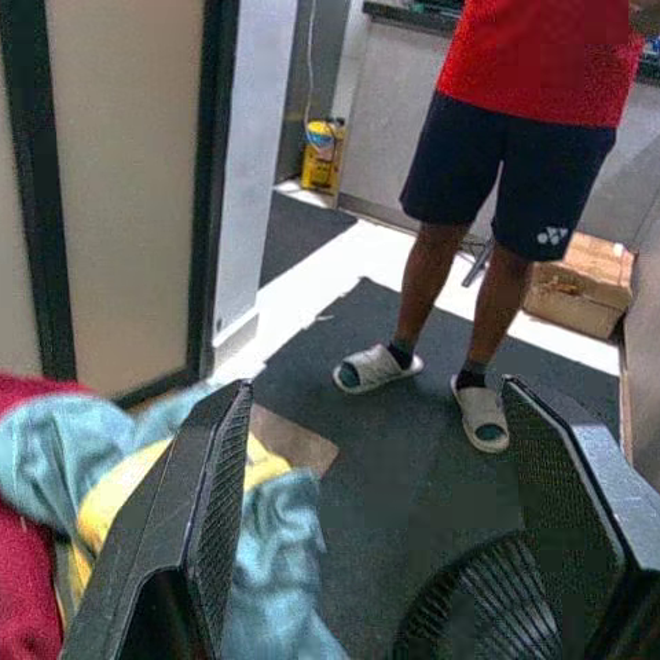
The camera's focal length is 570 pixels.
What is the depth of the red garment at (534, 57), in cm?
97.8
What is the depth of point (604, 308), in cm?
171.9
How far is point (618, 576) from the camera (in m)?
0.07
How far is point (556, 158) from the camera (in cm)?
102.9
